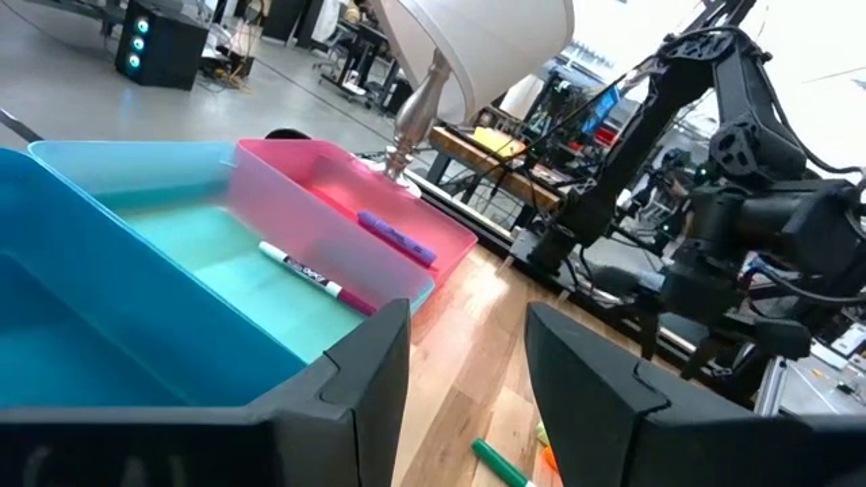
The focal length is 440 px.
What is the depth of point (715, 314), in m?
0.396
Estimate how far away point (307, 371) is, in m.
0.068
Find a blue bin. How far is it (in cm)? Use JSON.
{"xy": [122, 337], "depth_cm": 26.0}
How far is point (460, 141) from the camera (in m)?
1.922
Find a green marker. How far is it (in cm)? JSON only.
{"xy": [485, 452], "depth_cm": 32.7}
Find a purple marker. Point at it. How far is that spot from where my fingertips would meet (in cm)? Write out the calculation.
Where the fingertips would meet: at (476, 324), depth ≈ 11.0 cm
Purple marker: at (420, 249), depth ≈ 57.3 cm
Forward = object depth - fingertip depth = 57.3 - 11.0 = 46.3 cm
Right of the fingertips ≈ -3.0 cm
Down from the fingertips ≈ -1.6 cm
Straight-line distance = √(forward² + right² + down²) = √(46.3² + (-3.0)² + (-1.6)²) = 46.4 cm
